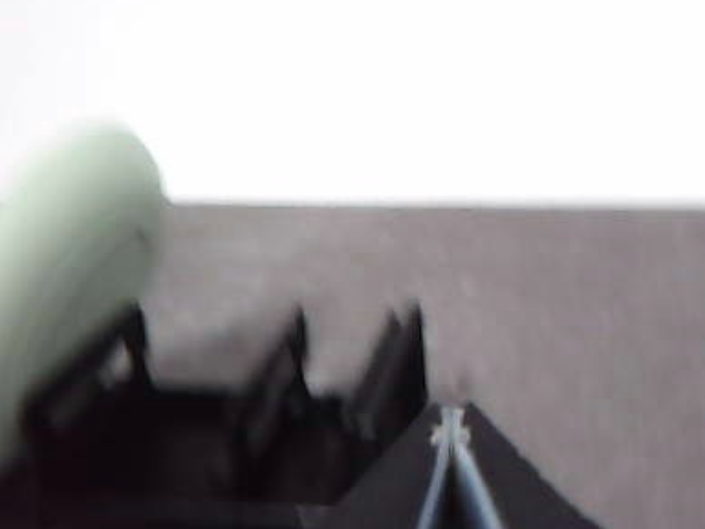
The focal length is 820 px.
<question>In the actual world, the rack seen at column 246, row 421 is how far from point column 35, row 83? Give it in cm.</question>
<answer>I get 57.1 cm.</answer>
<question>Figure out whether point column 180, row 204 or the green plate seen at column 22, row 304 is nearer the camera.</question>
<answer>That would be the green plate seen at column 22, row 304.</answer>
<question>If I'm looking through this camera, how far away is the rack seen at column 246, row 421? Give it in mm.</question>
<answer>Close to 395 mm.</answer>
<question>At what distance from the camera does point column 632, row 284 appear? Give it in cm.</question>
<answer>Estimated at 60.2 cm.</answer>
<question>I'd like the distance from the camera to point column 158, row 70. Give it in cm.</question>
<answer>About 81.4 cm.</answer>
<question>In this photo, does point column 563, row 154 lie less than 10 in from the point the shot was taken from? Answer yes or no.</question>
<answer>No</answer>
